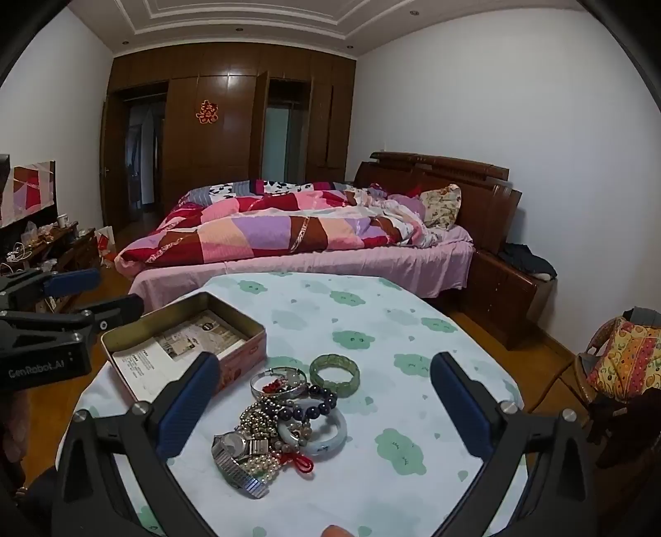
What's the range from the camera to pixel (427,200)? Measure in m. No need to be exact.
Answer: Approx. 1.72 meters
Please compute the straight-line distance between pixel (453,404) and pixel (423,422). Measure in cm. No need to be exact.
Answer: Approx. 21 centimeters
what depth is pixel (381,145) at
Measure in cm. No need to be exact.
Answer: Approx. 272 centimeters
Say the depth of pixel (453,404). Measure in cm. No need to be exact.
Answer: Approx. 8 centimeters
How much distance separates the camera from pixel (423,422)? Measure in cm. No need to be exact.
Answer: Approx. 25 centimeters
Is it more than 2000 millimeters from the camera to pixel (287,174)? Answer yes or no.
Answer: Yes
